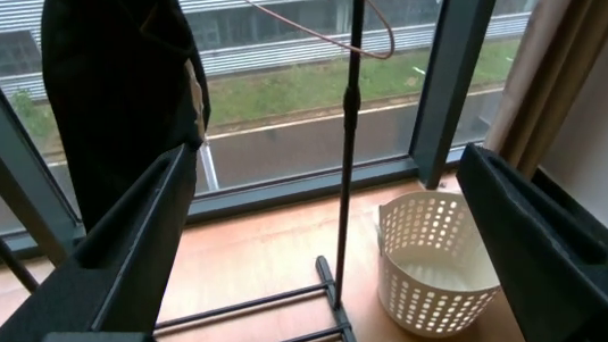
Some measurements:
Which is further into the scene, the surface at (196,10) or the surface at (281,139)? Answer in a sentence.
Comparing the surface at (281,139) and the surface at (196,10), the more distant object is the surface at (281,139).
Distance between the surface at (281,139) and the surface at (269,218) please
Answer in a sentence.
Between the surface at (281,139) and the surface at (269,218), the distance is 0.29 m.
In this photo, does the surface at (17,63) lie less than 0.4 m from the point the shot was taken from?
no
Report the point-to-point distance between the surface at (221,227) and the surface at (242,173). Answer in a sentence.
A string stretched from the surface at (221,227) to the surface at (242,173) would measure 0.21 m.
